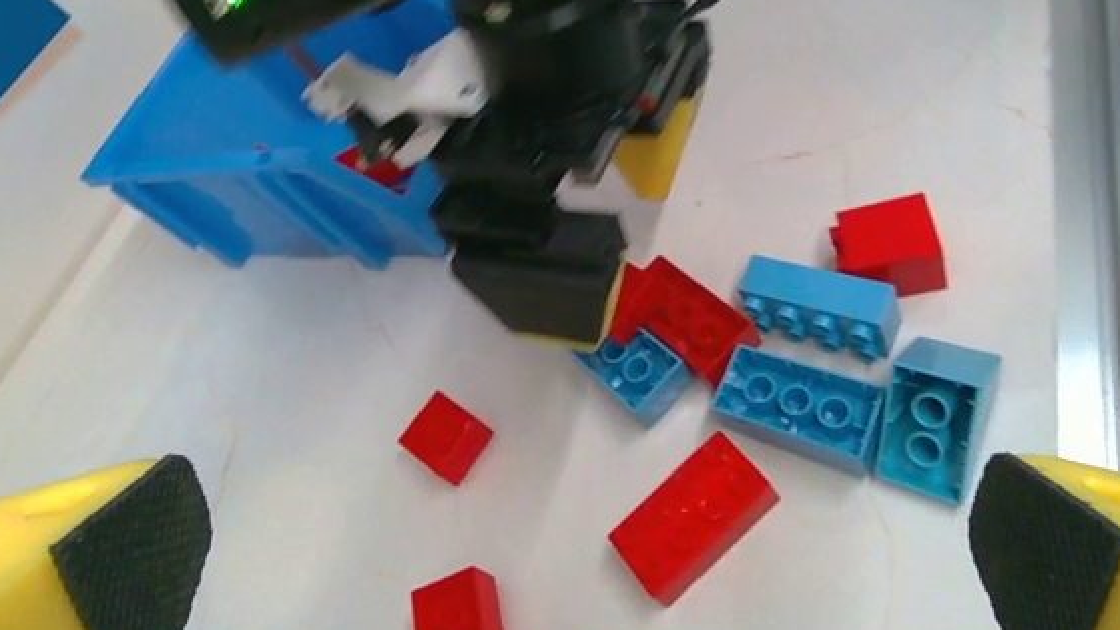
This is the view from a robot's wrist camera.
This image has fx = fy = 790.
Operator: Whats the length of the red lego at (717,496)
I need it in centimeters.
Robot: I make the red lego at (717,496) about 6.3 centimeters.
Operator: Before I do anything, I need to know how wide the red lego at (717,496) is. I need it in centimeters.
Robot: I'd put it at 3.5 centimeters.
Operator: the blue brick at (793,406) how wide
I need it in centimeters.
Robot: Roughly 3.5 centimeters.
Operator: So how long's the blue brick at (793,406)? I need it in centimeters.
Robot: Roughly 6.6 centimeters at its longest.
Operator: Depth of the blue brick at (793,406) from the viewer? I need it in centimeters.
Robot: 32.5 centimeters, roughly.
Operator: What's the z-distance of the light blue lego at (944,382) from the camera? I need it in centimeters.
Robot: Its depth is about 29.2 centimeters.
